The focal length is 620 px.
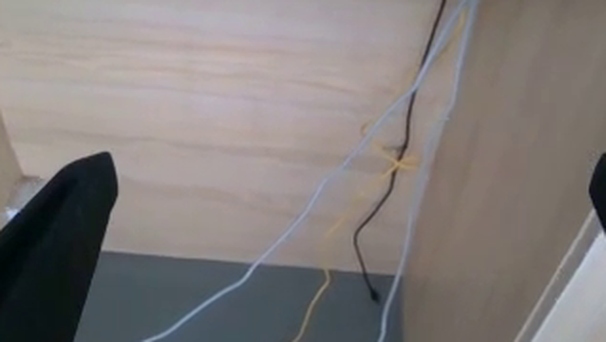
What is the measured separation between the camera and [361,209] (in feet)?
3.818

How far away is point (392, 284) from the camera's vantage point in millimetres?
1260

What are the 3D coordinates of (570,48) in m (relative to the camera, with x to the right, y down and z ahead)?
(0.236, -0.107, 0.561)

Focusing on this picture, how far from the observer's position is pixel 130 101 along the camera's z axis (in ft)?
3.450

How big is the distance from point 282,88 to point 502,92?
37.7 cm

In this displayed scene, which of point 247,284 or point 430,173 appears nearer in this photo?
point 430,173

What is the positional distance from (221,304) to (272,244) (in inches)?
6.05

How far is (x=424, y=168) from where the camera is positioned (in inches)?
42.27

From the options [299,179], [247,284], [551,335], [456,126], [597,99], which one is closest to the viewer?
[597,99]

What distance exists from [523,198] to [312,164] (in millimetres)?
512

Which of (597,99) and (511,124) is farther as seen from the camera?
(511,124)

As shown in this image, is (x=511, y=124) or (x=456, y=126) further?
(x=456, y=126)

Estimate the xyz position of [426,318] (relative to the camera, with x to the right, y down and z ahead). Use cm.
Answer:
(19.9, 23.7, 100.7)

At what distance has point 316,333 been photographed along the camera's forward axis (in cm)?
119.1

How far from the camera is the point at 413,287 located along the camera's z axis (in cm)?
113.3

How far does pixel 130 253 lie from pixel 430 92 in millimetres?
706

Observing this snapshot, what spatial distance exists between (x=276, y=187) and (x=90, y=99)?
349 millimetres

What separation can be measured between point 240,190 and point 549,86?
673mm

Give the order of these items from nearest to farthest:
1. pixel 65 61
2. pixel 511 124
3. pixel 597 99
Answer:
pixel 597 99
pixel 511 124
pixel 65 61

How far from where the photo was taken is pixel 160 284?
1252mm

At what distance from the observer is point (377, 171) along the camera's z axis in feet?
3.593

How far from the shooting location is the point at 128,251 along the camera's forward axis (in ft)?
4.286

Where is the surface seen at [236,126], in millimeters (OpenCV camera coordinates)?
(-109, -71, 1066)
